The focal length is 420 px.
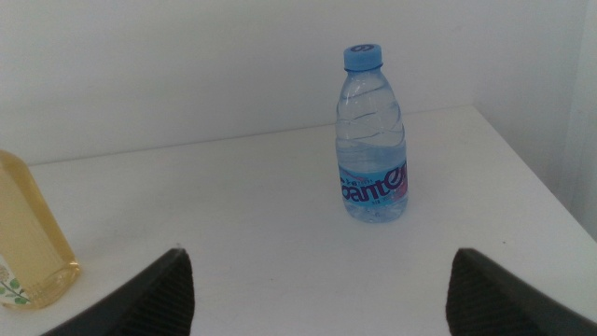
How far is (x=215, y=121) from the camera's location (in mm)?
641

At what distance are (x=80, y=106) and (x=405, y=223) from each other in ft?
1.655

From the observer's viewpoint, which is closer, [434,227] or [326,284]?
[326,284]

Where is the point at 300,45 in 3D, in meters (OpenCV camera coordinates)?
(0.012, -0.171, 0.579)

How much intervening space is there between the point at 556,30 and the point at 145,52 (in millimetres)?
551

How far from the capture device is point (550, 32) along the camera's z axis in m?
0.555

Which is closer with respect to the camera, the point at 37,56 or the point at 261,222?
the point at 261,222

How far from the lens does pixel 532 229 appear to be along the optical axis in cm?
37.3

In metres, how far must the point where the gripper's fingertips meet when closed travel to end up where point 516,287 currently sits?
0.050

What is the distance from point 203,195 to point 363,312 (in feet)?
0.855

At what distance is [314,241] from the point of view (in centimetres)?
40.3

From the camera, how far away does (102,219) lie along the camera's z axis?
1.634 ft

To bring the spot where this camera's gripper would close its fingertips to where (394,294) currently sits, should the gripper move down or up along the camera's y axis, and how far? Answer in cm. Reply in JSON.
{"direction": "down", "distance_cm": 6.5}

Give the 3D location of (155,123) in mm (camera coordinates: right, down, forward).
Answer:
(-209, -71, 645)

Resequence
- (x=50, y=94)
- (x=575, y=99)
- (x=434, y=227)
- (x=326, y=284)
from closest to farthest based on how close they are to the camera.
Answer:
(x=326, y=284)
(x=434, y=227)
(x=575, y=99)
(x=50, y=94)

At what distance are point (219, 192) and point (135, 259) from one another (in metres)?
0.127

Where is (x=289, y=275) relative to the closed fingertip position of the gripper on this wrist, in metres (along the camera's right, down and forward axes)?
(-0.010, 0.060, 0.248)

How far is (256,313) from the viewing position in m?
0.336

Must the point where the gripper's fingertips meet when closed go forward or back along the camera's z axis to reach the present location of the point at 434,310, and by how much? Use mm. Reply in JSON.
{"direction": "forward", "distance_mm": 194}

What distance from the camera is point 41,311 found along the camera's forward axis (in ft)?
1.258

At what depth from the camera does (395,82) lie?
601mm

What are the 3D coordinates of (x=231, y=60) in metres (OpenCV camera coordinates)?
(-0.085, -0.154, 0.591)

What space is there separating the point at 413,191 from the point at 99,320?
0.407 metres

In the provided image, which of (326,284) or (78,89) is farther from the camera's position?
(78,89)

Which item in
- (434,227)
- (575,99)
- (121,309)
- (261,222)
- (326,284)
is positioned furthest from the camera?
(575,99)

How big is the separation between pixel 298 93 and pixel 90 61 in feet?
0.976

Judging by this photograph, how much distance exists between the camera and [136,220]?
19.05 inches
